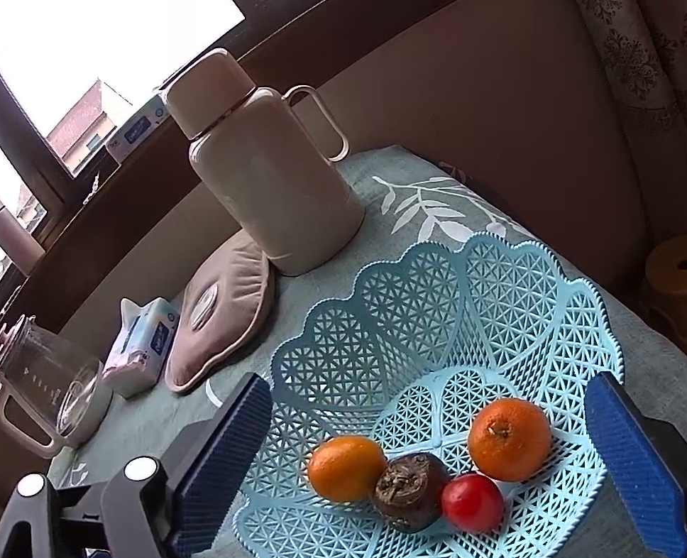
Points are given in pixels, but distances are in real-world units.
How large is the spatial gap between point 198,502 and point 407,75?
708mm

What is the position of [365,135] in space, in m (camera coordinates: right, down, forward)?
(0.031, -0.236, 0.697)

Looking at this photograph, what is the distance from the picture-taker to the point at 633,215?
0.877 meters

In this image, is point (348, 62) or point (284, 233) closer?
point (284, 233)

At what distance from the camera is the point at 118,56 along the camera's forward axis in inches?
26.91

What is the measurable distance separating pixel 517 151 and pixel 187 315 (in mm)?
640

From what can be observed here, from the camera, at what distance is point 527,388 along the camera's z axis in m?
0.211

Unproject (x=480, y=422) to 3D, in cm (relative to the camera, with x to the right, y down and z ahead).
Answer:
(5.9, 6.5, 18.1)

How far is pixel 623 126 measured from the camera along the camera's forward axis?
28.91 inches

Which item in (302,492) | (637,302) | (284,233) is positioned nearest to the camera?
(302,492)

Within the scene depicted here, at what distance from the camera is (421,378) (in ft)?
0.881

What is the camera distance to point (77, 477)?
0.495 meters

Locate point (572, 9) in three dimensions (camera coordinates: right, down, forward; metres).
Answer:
(0.419, -0.526, 0.638)

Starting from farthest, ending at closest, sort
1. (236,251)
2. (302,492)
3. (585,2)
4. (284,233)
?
(585,2), (236,251), (284,233), (302,492)

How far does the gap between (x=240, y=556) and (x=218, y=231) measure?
0.547 m

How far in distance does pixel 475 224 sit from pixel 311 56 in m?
0.447

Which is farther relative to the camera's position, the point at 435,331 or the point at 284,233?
the point at 284,233

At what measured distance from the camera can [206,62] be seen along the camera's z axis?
14.78 inches

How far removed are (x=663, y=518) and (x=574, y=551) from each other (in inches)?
4.25

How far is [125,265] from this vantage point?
27.80 inches

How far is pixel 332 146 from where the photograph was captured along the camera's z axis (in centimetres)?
68.2

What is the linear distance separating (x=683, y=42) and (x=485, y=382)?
0.740 m

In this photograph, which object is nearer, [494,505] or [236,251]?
[494,505]
